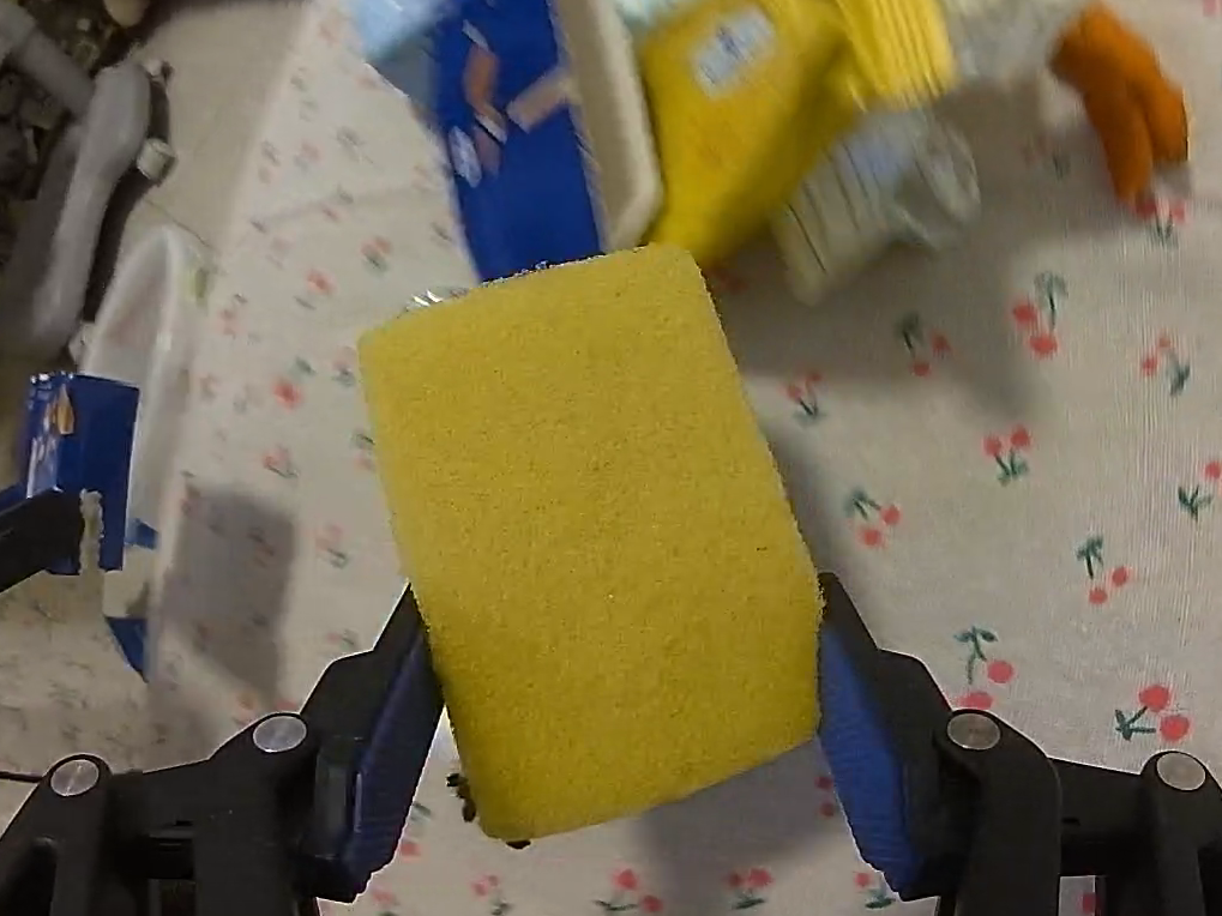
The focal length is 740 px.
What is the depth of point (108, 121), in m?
0.97
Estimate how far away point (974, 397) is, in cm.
15.2
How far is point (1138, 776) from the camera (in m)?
0.07
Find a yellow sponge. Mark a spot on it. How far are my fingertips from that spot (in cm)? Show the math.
Where the fingertips would meet: pixel (635, 606), depth: about 12.9 cm
Yellow sponge: pixel (612, 573), depth: about 10.4 cm
Forward = object depth - fingertip depth = 10.4 - 12.9 = -2.5 cm
Right of the fingertips: about -0.4 cm
Down from the fingertips: about -1.2 cm
Distance = sqrt(forward^2 + right^2 + down^2) = sqrt((-2.5)^2 + (-0.4)^2 + (-1.2)^2) = 2.8 cm
